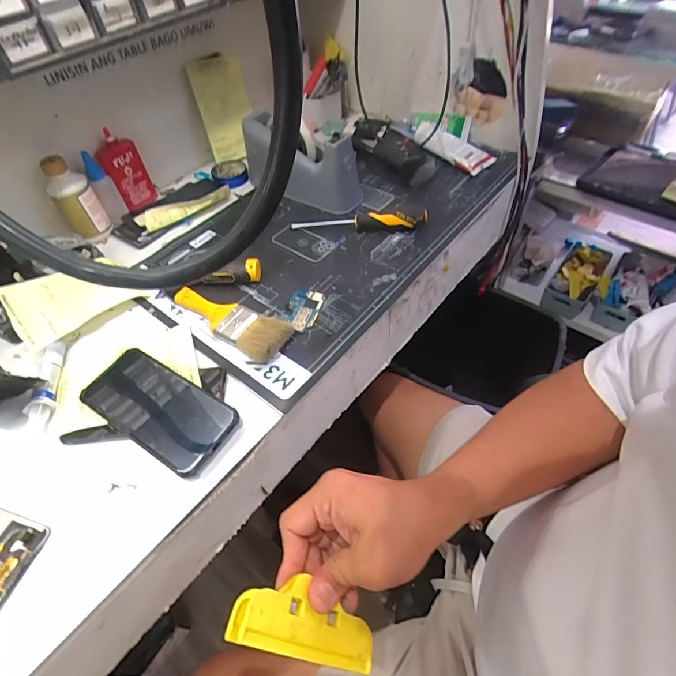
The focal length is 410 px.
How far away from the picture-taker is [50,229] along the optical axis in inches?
22.96

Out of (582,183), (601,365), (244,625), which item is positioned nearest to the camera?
(244,625)

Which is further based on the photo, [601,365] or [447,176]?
[447,176]

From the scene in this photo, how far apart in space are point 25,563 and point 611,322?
1.173 metres

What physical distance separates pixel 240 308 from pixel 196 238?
19.8cm

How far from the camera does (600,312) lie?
39.72 inches

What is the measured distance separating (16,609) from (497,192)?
2.386 feet

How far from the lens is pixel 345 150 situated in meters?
0.583

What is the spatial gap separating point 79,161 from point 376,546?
25.83 inches

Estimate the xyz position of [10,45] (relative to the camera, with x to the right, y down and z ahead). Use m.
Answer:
(-0.339, -0.303, 0.424)

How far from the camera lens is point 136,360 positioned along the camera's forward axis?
452 mm

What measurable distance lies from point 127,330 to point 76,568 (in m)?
0.257

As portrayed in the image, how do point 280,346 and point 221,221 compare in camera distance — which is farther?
point 221,221

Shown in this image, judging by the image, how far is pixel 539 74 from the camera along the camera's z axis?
0.528 meters

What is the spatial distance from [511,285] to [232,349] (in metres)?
0.959

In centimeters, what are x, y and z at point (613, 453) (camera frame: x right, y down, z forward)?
(24.2, 10.1, 35.8)

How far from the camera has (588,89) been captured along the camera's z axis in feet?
4.536

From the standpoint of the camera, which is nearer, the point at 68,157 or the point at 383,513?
the point at 383,513

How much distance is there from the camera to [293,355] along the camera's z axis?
0.467 meters

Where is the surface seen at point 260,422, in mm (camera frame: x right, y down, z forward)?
(-79, 87, 419)

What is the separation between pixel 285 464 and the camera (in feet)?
1.597

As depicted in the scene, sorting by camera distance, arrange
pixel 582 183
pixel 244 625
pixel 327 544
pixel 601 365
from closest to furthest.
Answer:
pixel 244 625
pixel 327 544
pixel 601 365
pixel 582 183

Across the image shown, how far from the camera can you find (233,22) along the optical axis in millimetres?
665
